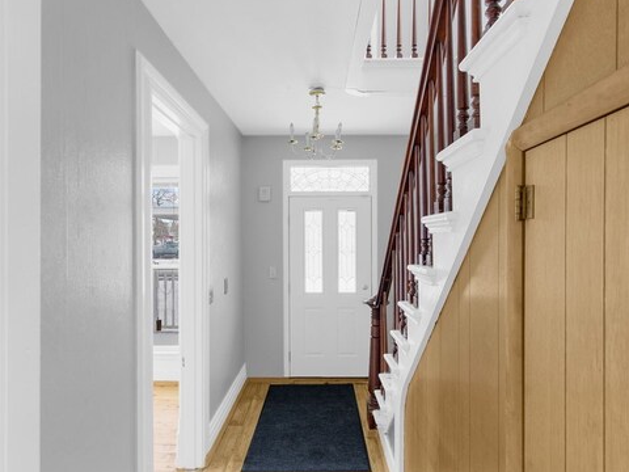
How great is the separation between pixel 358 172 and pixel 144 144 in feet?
10.1

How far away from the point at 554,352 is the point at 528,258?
0.73 feet

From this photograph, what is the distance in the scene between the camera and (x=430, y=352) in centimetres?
198

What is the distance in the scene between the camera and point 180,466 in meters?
3.04

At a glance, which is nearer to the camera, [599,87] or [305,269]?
[599,87]

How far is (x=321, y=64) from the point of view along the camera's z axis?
2.87 meters

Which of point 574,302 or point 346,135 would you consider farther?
point 346,135

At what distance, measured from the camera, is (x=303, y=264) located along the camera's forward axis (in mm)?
4926

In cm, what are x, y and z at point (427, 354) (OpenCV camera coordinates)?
(46, 48, 202)

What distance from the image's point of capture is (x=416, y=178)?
7.35 feet

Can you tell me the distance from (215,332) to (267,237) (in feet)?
5.04

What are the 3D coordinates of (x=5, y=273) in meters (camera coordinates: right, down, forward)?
(-0.69, 0.08, 1.09)

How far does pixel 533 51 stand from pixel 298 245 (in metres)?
3.96

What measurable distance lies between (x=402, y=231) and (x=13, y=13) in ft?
6.18

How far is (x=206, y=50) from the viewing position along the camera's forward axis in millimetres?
2639

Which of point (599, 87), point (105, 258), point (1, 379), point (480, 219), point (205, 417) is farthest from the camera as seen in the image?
point (205, 417)

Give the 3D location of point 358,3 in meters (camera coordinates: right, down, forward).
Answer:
(0.19, -1.00, 2.15)

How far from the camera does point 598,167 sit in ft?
2.84

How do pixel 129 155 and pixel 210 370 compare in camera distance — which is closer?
pixel 129 155

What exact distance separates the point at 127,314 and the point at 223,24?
139 centimetres

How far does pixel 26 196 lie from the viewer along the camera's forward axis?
3.81 feet

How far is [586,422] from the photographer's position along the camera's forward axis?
896mm

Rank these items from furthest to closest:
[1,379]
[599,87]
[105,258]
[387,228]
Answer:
1. [387,228]
2. [105,258]
3. [1,379]
4. [599,87]
